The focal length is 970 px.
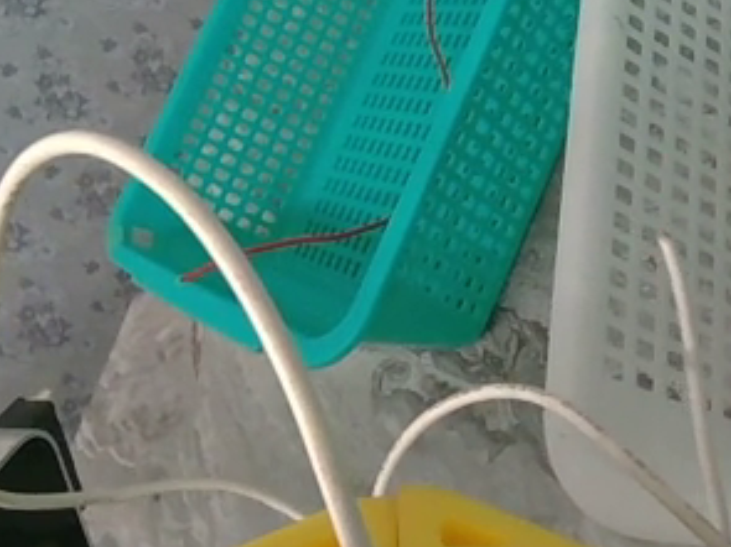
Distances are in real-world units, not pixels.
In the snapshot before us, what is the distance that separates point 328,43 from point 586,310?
0.365 m

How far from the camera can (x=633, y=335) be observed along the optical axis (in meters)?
0.325

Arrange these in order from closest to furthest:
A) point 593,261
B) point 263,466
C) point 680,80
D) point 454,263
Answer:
point 593,261
point 680,80
point 454,263
point 263,466

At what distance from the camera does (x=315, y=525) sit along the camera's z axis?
85 mm

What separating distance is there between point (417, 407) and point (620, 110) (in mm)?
211

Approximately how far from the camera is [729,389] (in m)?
0.343

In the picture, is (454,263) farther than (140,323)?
No

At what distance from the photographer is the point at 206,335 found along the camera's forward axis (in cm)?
66.5

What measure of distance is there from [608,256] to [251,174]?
13.17 inches

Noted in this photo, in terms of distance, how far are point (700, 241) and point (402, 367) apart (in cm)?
20.6

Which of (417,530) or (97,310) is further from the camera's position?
(97,310)

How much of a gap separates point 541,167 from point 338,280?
0.153 metres

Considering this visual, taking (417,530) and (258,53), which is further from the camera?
(258,53)

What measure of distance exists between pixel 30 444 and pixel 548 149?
360 mm

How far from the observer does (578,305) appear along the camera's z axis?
0.317m

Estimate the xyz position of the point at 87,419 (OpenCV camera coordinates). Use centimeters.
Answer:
(-20.7, 10.8, 74.2)

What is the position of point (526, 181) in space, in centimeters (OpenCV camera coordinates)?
(7.8, -4.5, 46.8)

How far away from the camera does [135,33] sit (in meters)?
0.810

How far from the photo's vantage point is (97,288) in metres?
0.816

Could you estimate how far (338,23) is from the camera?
629 millimetres

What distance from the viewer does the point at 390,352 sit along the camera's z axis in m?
0.531

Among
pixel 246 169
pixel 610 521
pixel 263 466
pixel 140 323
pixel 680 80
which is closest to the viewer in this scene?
pixel 610 521

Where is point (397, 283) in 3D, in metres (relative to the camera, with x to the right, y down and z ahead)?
(0.014, 0.004, 0.414)
